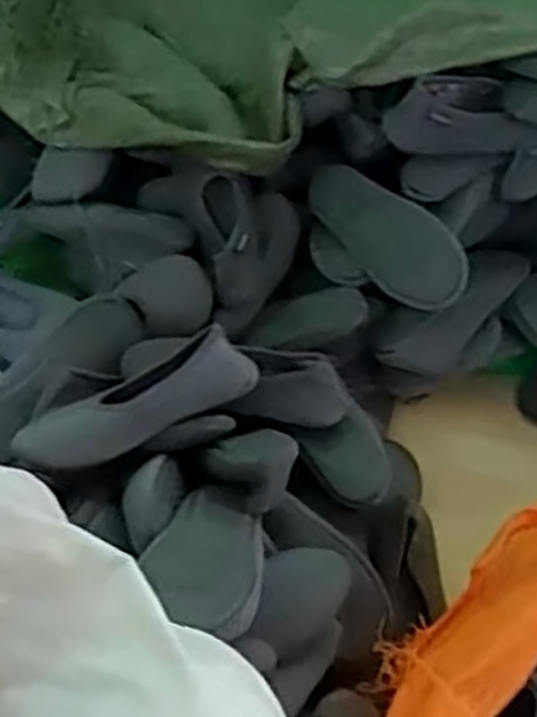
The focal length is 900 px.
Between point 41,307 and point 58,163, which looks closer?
point 41,307

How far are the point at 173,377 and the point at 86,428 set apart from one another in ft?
0.30

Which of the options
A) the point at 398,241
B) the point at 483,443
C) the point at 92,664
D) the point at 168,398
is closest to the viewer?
the point at 92,664

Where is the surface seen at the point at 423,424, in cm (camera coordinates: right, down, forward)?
(19.6, 8.3, 112.0)

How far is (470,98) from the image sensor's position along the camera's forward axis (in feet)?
3.28

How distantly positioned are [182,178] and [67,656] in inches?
30.45

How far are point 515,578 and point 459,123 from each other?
511 mm

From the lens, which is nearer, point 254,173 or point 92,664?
point 92,664

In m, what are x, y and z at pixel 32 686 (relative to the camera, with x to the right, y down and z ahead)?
(-0.131, 0.184, 0.527)

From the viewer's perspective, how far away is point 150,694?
470mm

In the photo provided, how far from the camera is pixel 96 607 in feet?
1.74

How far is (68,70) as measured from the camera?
1235mm

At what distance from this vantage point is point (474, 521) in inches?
40.84

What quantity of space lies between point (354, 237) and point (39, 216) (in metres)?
0.41

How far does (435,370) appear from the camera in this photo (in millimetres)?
1028

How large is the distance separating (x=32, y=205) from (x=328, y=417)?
0.50m

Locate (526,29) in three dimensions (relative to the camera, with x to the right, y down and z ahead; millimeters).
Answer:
(284, -364, 957)

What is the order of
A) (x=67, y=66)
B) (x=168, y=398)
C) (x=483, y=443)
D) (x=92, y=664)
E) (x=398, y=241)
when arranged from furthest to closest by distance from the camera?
1. (x=67, y=66)
2. (x=483, y=443)
3. (x=398, y=241)
4. (x=168, y=398)
5. (x=92, y=664)

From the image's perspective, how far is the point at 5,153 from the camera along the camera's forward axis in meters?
1.30

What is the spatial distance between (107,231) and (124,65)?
0.972ft

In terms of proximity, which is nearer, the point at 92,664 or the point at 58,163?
the point at 92,664

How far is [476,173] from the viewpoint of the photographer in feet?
3.33

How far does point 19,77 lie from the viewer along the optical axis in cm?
118.7
